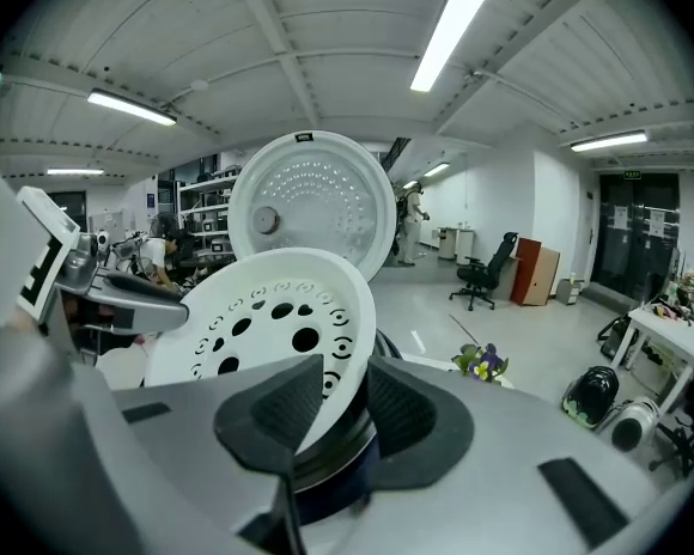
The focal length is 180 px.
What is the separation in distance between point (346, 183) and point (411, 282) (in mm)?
3216

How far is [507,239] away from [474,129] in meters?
2.041

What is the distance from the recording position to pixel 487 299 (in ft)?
7.249

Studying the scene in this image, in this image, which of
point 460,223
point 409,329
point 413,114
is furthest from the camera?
point 460,223

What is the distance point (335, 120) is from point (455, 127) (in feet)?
6.743

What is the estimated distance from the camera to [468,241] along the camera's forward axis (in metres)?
3.259

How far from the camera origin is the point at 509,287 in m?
2.271

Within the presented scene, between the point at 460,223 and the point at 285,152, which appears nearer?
the point at 285,152

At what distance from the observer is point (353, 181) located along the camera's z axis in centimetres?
23.7

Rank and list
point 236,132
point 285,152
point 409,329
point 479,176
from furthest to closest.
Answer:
point 479,176 > point 236,132 > point 409,329 > point 285,152

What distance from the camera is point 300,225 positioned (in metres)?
0.263

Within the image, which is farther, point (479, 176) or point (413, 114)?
point (479, 176)

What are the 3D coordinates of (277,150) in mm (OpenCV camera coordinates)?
(-108, -194, 229)

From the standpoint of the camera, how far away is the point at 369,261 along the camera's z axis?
0.851 feet

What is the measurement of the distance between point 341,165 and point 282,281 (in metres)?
0.181

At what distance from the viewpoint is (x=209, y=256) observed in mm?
2740

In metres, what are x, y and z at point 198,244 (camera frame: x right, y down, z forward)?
(-3.156, -0.668, 3.142)

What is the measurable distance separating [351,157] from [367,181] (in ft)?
0.139

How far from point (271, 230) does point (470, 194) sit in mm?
4516

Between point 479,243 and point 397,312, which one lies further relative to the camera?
point 479,243

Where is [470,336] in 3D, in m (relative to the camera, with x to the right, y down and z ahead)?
(1.304, 0.637, 1.644)

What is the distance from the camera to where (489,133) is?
212.3cm

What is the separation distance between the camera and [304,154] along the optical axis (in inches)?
9.18
